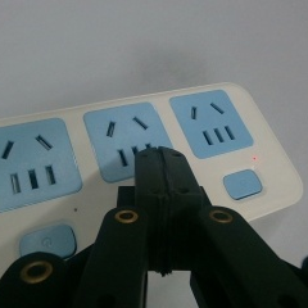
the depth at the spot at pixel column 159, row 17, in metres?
Approx. 0.211 m.
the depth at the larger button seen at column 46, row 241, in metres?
Approx. 0.093 m.
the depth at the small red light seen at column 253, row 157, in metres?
Approx. 0.134 m.
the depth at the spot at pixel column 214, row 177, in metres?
Approx. 0.123 m.
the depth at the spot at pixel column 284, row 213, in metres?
Approx. 0.162 m.
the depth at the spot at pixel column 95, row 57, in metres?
Approx. 0.177 m.
